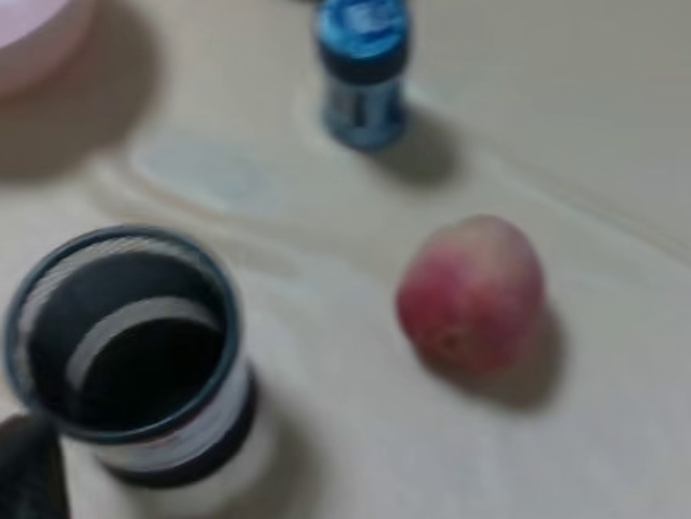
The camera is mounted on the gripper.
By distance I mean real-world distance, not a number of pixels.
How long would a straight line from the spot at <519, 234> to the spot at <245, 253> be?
Roughly 14 cm in a straight line.
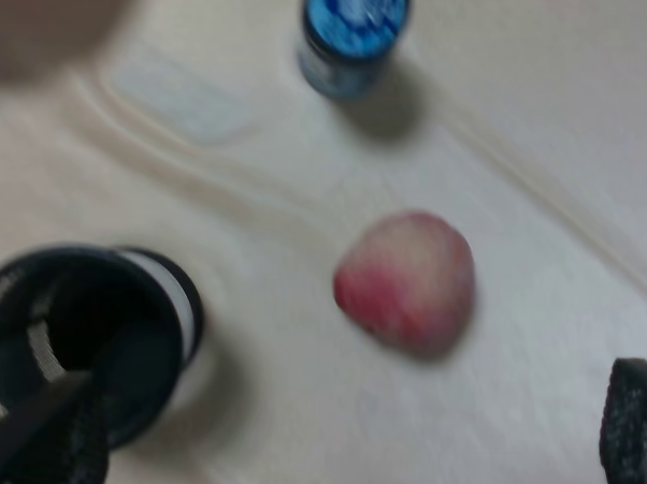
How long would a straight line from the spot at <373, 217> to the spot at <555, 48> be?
Roughly 14 cm in a straight line.
